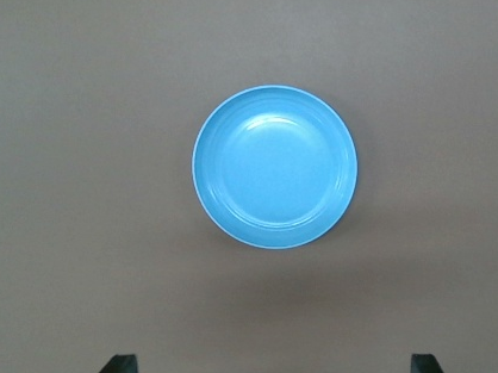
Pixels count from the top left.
Q: Point to the blue plate, then give the depth in centimeters.
A: (275, 167), 57.1 cm
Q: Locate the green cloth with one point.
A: no green cloth in this image
